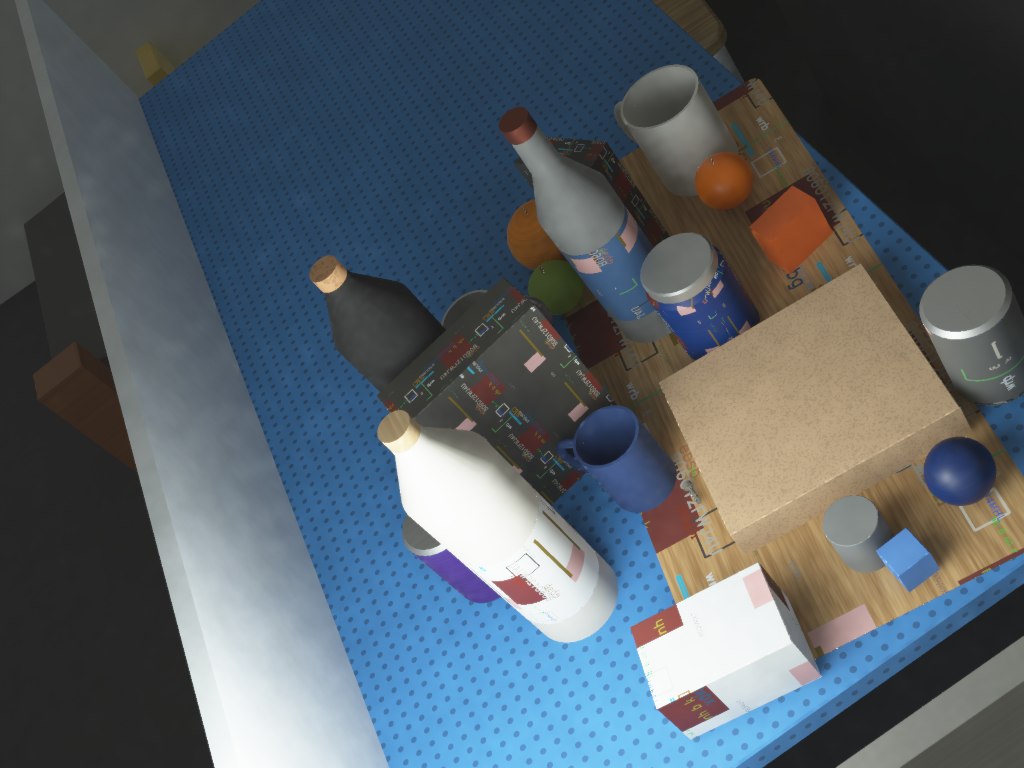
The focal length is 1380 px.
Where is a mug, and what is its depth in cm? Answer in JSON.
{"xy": [633, 471], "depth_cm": 125.8}
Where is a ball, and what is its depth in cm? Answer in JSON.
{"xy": [959, 471], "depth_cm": 110.4}
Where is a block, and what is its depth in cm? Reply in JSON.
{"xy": [908, 559], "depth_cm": 110.7}
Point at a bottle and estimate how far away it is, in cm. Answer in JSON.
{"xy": [500, 527], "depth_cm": 112.7}
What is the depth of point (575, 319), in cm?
149.3
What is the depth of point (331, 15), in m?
2.126
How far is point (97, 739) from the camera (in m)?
2.869
